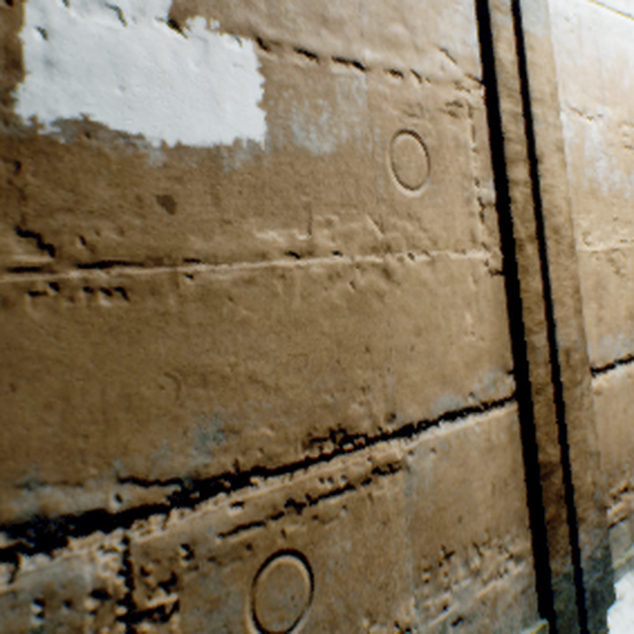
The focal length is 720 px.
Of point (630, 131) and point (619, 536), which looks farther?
point (630, 131)

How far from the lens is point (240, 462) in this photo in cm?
105

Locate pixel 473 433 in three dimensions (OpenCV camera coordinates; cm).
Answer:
(31, 22, 141)

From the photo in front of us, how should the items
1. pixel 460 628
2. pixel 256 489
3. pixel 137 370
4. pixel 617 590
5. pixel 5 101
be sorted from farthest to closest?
pixel 617 590
pixel 460 628
pixel 256 489
pixel 137 370
pixel 5 101

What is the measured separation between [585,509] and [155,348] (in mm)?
1059

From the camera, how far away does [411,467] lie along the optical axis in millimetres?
1285

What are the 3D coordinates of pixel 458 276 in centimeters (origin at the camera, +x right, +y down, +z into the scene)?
(28, -9, 139)

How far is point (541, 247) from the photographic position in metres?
1.52

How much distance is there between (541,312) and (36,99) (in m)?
1.08

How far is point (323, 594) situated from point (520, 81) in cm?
109

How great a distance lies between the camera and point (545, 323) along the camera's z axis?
1.53 m

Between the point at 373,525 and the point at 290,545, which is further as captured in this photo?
the point at 373,525

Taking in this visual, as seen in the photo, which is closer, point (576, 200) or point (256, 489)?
point (256, 489)

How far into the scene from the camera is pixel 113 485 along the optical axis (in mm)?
922

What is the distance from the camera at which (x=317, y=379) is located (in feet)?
3.75

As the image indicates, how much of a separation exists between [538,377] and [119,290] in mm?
932

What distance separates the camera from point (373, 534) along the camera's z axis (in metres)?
1.22

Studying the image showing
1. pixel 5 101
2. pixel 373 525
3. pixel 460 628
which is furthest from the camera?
pixel 460 628

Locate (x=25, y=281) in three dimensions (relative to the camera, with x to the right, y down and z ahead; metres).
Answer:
(-0.33, -0.05, 0.85)

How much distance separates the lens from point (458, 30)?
4.67ft

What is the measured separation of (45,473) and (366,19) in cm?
89

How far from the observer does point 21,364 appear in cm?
85

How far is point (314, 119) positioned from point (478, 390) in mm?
629
